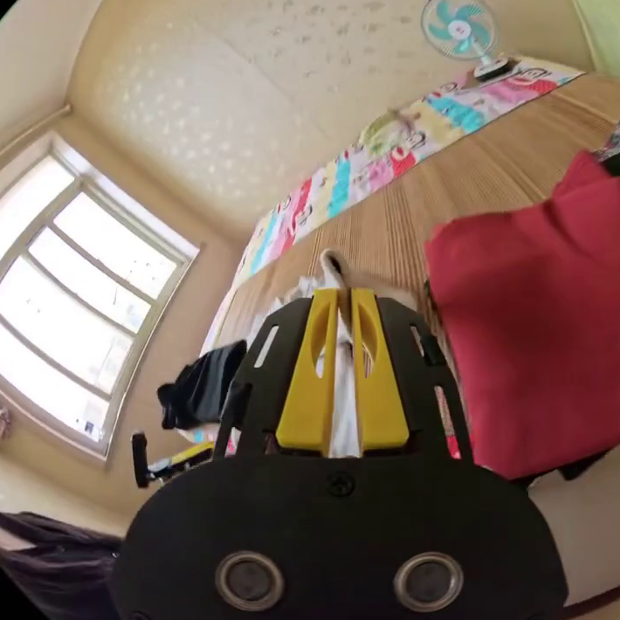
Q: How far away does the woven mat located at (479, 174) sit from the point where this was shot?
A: about 440 millimetres
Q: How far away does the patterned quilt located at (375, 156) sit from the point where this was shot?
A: about 952 millimetres
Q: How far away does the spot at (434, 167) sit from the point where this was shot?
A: about 591 millimetres
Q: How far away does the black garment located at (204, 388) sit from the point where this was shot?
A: about 874 millimetres
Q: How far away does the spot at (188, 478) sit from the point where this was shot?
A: about 48 millimetres
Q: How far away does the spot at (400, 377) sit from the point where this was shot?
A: about 73 millimetres
